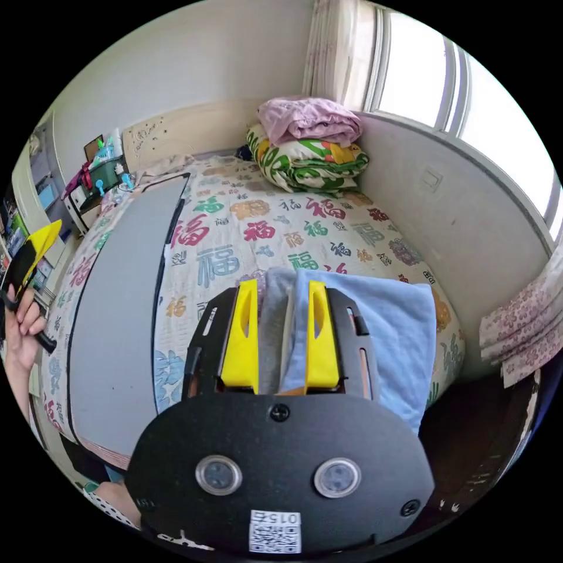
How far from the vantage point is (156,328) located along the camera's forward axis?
494mm

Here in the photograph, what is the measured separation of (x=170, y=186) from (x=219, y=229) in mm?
1029

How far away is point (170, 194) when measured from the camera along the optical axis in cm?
104.5

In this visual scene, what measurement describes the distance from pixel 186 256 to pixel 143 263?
0.845 feet

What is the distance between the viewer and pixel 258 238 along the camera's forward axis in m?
0.773

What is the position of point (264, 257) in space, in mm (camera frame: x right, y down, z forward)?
(-77, -131, 706)

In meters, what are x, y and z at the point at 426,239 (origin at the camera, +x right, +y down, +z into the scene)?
(0.868, -0.290, 0.735)

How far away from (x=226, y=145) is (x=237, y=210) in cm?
170.0

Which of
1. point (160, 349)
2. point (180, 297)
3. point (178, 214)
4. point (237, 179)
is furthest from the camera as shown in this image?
point (237, 179)

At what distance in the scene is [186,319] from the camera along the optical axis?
1.733 ft

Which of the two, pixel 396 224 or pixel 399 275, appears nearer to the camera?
pixel 399 275

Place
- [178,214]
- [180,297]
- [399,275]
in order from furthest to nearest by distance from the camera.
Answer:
[178,214]
[399,275]
[180,297]

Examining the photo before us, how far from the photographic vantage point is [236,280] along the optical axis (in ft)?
2.038

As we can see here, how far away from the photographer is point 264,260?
70.0 centimetres

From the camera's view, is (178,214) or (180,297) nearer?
(180,297)

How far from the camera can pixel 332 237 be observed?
32.06 inches

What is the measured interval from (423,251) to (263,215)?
1007 mm

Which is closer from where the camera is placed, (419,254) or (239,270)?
(239,270)

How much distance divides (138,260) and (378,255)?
127.1cm

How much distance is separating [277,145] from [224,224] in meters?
0.715

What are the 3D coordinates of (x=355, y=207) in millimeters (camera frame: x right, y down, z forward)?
(529, -578, 1029)

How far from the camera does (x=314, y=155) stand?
88.6 cm

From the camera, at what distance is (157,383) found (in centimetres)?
39.2
